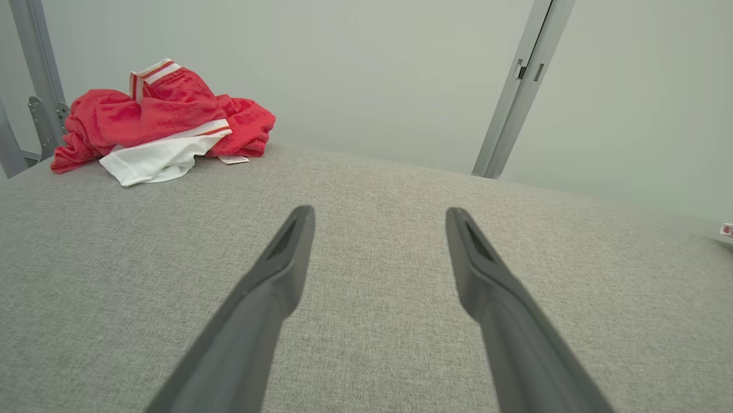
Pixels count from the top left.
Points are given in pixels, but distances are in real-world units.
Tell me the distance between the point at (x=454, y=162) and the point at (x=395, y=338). 613 millimetres
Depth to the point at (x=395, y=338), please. 220 millimetres
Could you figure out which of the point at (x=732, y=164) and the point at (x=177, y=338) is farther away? The point at (x=732, y=164)
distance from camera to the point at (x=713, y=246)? 414 millimetres
